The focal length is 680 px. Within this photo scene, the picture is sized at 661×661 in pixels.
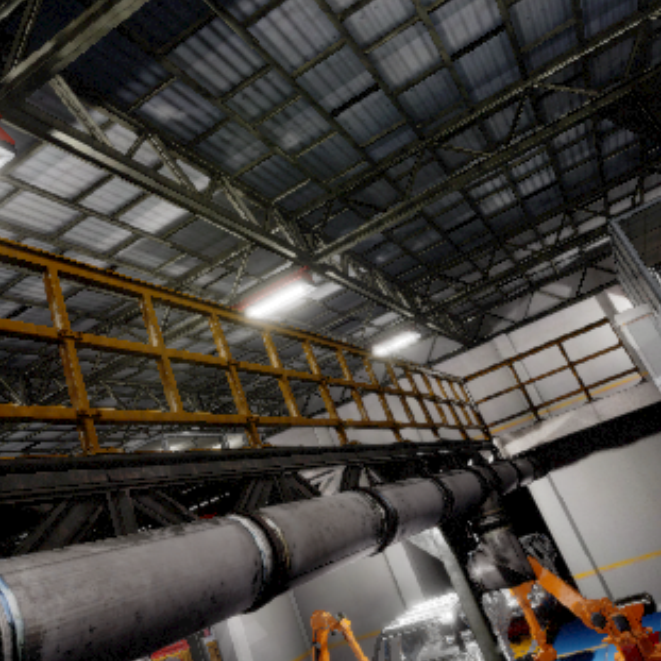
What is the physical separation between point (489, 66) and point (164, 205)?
5.73 metres

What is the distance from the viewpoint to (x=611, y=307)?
83.9 feet

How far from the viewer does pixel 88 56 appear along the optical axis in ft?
24.0

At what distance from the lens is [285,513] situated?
4.31 metres

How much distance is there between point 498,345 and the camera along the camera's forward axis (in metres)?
26.6

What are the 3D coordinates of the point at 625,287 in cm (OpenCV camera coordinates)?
(768, -129, 1991)

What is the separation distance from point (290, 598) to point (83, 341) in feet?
56.4

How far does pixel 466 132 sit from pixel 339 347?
249 inches

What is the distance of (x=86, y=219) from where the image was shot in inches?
415

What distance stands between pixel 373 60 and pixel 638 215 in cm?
747

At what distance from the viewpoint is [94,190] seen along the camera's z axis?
973 centimetres

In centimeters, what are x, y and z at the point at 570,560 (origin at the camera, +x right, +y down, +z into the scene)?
(524, 508, 1741)

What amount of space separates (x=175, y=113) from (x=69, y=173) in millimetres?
1811

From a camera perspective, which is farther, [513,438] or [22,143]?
[513,438]

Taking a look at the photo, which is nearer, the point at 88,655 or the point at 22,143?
the point at 88,655

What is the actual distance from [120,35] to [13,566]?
6.59 m

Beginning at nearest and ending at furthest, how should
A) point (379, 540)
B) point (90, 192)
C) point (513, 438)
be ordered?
1. point (379, 540)
2. point (90, 192)
3. point (513, 438)

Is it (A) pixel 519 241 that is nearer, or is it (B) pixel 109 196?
(B) pixel 109 196

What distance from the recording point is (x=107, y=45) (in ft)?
23.9

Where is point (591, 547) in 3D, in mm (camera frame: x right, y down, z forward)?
(5692, 4762, 17391)

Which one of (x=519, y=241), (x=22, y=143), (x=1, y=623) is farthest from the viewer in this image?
(x=519, y=241)

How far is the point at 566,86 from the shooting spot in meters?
11.6

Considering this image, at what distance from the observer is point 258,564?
3.67 metres
